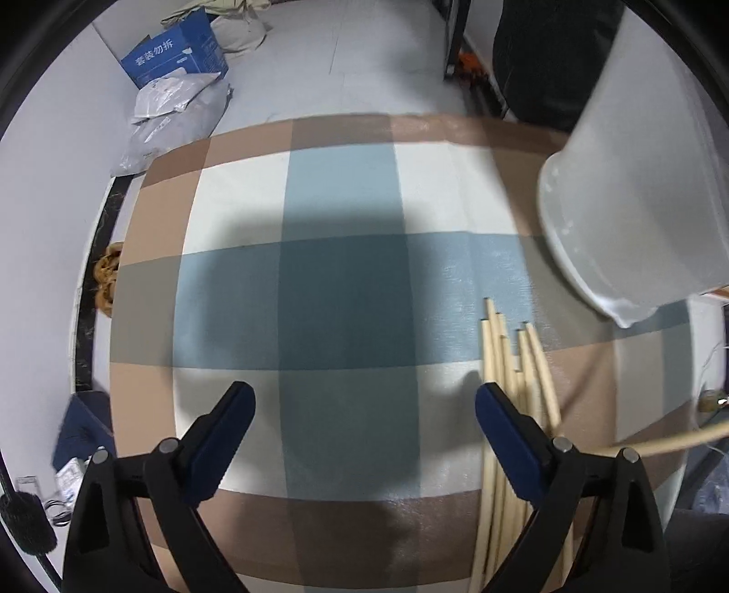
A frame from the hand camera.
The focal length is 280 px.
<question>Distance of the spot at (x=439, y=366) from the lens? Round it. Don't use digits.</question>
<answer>Twelve centimetres</answer>
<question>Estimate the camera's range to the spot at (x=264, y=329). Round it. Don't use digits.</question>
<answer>Twelve centimetres</answer>
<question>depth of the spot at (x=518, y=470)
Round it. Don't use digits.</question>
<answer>Six centimetres</answer>
